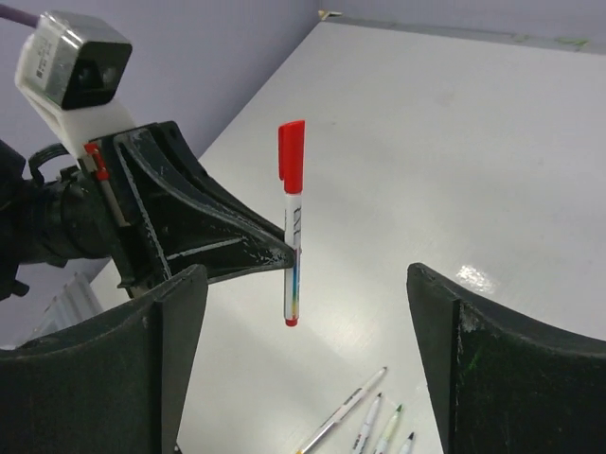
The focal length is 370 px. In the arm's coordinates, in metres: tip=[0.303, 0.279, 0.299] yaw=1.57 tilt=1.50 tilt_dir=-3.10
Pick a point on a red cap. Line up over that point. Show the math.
Red cap: pixel (291, 132)
Going straight down, the gripper lands at: (436, 393)
Error right in the picture ≈ -0.007 m
Error up in the picture ≈ 0.080 m
Picture right, in the arm's axes = (cos(yaw), sin(yaw)) = (cos(1.57), sin(1.57)) = (0.001, 1.000)
Picture up, in the arm's axes = (-sin(yaw), cos(yaw)) = (-1.000, 0.001)
Move = error right * picture right + error up * picture up = -0.007 * (0.001, 1.000) + 0.080 * (-1.000, 0.001) = (-0.080, -0.007) m
New position = tip + move = (0.303, 0.279) + (-0.080, -0.007) = (0.223, 0.272) m
Distance to move = sqrt((-0.080)^2 + (-0.007)^2) = 0.080 m
Lined up before moving (within 0.02 m)? 0.080 >= 0.02, so no
